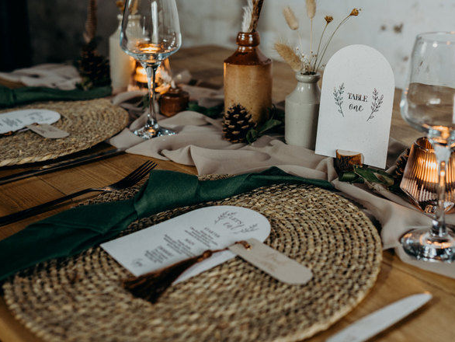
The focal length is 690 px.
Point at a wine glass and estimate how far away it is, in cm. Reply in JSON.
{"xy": [445, 122], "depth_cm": 68.8}
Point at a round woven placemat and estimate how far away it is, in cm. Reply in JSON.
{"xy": [212, 294], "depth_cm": 64.5}
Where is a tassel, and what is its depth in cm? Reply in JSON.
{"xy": [164, 277], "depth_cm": 66.0}
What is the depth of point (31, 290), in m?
0.645
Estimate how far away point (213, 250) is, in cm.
70.5
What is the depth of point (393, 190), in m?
0.872
